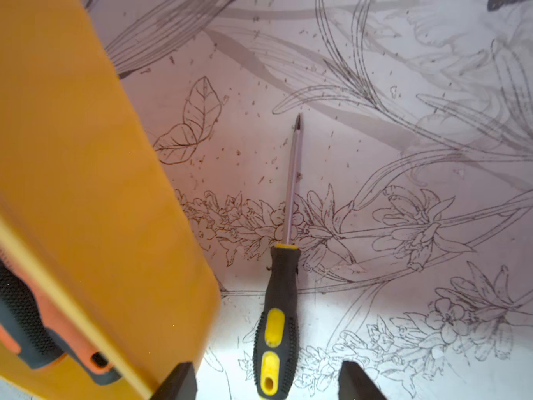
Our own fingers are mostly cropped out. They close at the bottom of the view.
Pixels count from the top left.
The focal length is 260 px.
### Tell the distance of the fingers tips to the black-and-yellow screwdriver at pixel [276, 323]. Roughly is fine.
The fingertips are 5 cm from the black-and-yellow screwdriver at pixel [276, 323].

